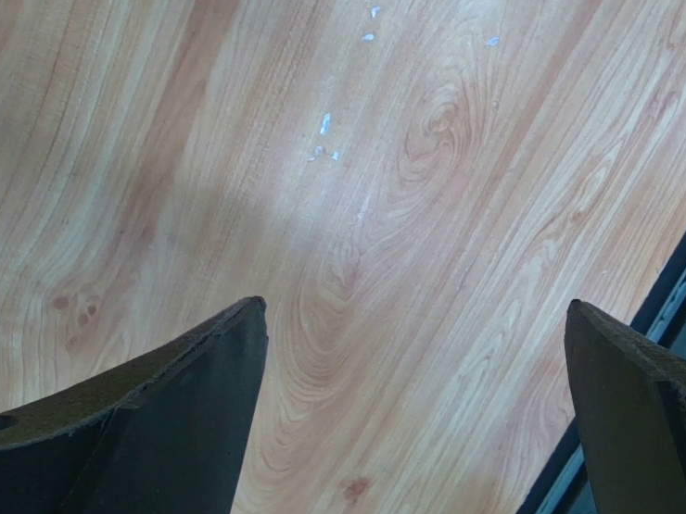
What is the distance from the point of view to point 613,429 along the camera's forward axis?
0.349 ft

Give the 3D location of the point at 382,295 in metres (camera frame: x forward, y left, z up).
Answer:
(0.285, -0.019, -0.018)

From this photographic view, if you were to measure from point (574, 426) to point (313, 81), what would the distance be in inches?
10.19

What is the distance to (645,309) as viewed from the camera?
33.2cm

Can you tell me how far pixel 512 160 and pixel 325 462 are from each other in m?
0.18

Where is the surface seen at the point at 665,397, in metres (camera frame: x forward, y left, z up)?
(0.083, -0.047, -0.021)

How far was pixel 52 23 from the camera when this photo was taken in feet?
0.69

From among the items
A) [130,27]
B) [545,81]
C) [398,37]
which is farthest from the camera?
[545,81]

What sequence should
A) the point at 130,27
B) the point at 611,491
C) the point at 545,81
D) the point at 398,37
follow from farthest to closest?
the point at 545,81, the point at 398,37, the point at 130,27, the point at 611,491

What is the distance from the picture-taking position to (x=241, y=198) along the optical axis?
25.0 centimetres

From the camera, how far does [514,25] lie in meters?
0.25

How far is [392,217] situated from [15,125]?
14.6cm

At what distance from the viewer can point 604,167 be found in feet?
0.94

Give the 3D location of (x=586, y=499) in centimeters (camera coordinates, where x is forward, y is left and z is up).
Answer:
(38.2, -16.0, -16.0)

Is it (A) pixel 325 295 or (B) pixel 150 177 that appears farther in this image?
(A) pixel 325 295

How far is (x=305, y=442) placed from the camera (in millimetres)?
308

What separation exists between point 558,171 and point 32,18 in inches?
8.70

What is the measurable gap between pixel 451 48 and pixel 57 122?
0.15 meters

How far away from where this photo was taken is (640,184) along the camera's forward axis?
294 millimetres

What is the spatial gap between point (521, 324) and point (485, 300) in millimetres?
29

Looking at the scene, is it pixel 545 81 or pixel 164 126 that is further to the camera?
pixel 545 81

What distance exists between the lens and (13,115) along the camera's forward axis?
0.22 meters

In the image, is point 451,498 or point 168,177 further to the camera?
point 451,498
